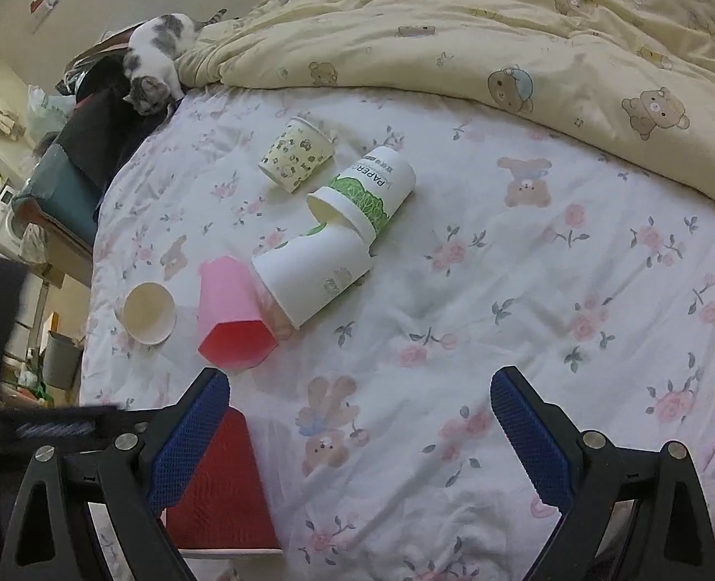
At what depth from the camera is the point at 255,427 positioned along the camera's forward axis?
265 mm

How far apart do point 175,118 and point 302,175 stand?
584mm

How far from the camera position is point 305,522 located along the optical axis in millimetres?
203

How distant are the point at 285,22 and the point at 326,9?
9.9 centimetres

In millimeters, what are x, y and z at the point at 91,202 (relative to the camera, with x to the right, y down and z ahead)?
(-587, -186, 551)

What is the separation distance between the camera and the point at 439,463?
197 millimetres

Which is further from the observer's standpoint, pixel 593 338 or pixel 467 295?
pixel 467 295

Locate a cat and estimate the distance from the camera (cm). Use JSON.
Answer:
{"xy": [155, 61], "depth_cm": 68.3}

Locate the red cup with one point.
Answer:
[226, 487]

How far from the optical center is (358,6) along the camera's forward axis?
513 millimetres

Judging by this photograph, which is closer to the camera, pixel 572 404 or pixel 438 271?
pixel 572 404

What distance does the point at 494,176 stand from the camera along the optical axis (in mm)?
278

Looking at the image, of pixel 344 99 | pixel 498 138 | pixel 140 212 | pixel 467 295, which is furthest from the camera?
pixel 140 212

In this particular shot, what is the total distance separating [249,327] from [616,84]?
0.410 meters

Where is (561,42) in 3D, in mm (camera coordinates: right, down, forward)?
(239, -287, 258)

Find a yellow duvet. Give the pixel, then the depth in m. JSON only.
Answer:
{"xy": [537, 23], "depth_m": 0.298}

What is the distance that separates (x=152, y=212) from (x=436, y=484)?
1.839 feet

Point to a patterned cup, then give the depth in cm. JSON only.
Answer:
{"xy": [297, 154], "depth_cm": 35.1}

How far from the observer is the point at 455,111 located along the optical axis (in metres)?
0.330

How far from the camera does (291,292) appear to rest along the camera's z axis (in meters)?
0.246

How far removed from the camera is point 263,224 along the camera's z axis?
37.6 cm
